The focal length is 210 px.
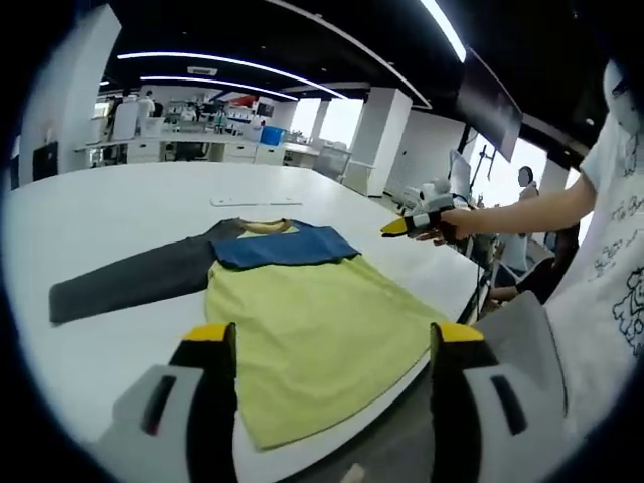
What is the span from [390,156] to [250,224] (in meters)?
4.724

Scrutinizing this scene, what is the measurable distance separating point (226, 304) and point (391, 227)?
35.2cm

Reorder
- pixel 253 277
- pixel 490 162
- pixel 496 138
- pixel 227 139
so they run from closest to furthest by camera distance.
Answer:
pixel 253 277 < pixel 496 138 < pixel 490 162 < pixel 227 139

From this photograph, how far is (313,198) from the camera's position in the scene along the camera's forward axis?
79.8cm

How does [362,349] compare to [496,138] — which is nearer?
[362,349]

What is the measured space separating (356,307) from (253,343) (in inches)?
6.84

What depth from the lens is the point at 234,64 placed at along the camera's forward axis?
3882 mm

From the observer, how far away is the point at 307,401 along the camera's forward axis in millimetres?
168

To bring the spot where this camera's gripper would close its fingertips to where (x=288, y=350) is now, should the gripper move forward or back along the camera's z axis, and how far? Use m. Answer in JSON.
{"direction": "forward", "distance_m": 0.097}

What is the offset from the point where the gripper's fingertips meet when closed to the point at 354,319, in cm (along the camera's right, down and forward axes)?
(3.7, 7.6, 17.5)

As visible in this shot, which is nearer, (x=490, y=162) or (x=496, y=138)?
(x=496, y=138)

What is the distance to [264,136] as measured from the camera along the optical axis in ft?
8.650

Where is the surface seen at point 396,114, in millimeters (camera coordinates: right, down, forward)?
(1472, -2719, 4056)

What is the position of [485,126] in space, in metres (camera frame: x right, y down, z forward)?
(0.698, -0.493, 0.675)

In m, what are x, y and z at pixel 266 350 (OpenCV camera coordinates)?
(-0.076, 0.134, 0.212)

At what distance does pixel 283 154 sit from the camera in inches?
101.60

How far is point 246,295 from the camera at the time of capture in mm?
275

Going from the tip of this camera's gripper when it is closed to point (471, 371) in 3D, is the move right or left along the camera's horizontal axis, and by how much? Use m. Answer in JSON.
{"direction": "right", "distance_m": 0.057}

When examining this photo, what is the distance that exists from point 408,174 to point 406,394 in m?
5.374

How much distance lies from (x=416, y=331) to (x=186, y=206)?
59.2 cm

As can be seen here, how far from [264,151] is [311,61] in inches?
121.70

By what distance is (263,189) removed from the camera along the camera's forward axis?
29.08 inches

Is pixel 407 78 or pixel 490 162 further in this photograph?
pixel 407 78

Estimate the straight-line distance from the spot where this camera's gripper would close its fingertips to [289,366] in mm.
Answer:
133

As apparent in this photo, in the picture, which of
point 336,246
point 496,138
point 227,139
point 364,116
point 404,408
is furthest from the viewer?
point 364,116

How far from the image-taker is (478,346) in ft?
0.233

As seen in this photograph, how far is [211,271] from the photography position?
0.926ft
